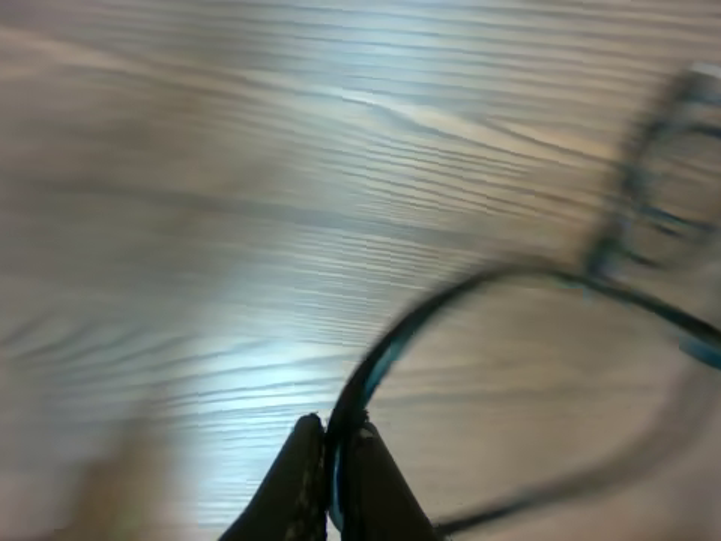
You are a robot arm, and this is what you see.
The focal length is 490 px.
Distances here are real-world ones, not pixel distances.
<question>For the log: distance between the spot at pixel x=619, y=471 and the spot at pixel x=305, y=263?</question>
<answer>336 mm</answer>
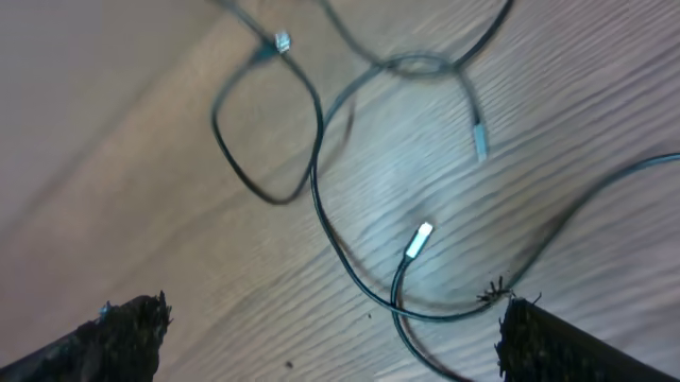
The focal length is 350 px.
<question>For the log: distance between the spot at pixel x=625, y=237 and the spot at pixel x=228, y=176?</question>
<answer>331 mm</answer>
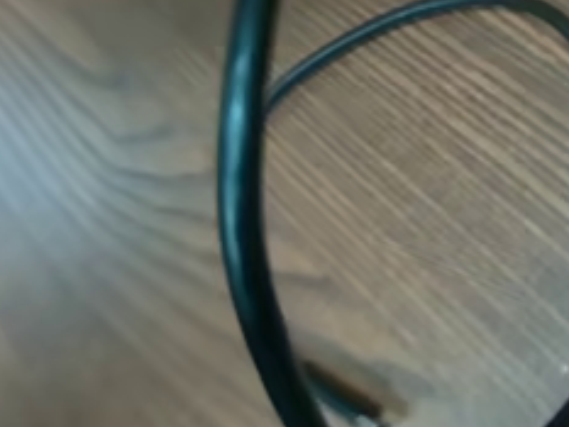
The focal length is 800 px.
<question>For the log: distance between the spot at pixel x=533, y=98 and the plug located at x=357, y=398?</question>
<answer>102 mm</answer>
